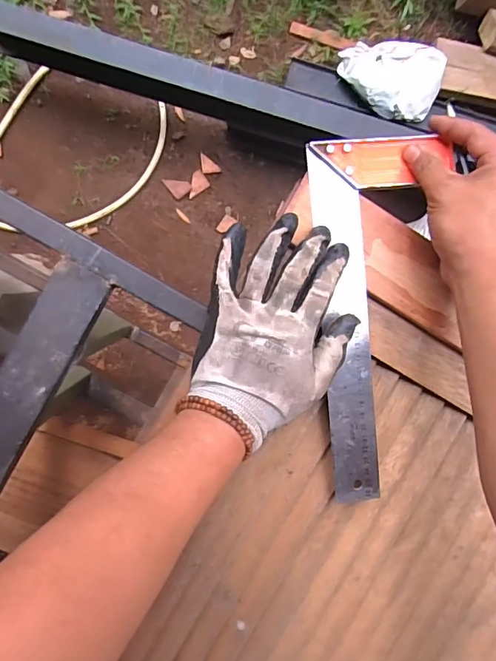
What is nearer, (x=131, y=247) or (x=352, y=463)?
(x=352, y=463)

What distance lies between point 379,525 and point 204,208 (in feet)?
4.287

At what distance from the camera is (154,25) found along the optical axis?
149.6 cm

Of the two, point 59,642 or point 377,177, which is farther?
point 377,177

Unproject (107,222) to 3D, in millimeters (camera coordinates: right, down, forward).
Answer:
(-464, -359, 1530)

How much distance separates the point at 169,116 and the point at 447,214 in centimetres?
138.1

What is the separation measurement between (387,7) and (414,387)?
61.89 inches

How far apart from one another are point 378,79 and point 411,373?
4.175 ft

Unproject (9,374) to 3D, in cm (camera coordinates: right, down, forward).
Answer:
(-24.7, 4.6, 48.0)

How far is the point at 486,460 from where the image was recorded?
30.5 centimetres

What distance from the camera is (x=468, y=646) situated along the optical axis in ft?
1.475

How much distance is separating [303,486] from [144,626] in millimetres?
187

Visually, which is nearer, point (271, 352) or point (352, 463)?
point (271, 352)

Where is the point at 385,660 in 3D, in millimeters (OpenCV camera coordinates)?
(130, 313, 437)

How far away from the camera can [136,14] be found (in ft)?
4.856

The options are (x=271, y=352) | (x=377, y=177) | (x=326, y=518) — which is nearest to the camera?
(x=271, y=352)

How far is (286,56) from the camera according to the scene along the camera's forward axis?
1.520 metres

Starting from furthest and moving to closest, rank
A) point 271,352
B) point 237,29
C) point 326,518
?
point 237,29
point 326,518
point 271,352

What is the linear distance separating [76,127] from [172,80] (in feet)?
1.494

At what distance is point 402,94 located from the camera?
1385mm

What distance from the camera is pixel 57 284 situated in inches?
18.90

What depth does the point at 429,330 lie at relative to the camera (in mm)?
394

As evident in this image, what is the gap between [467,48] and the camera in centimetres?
142.0
